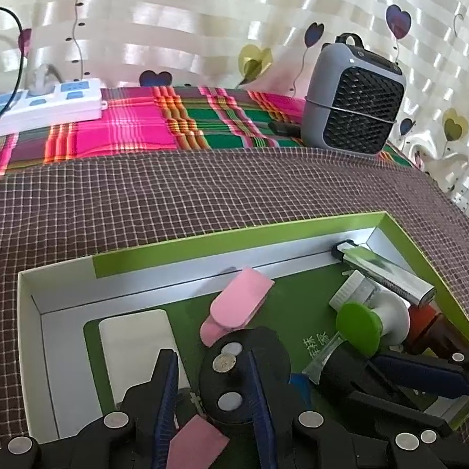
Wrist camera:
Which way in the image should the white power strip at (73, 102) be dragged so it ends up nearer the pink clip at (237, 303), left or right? Right.
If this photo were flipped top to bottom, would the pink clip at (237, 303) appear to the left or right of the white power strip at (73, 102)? Right.
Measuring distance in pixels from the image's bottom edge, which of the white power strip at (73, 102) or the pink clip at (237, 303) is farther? The white power strip.
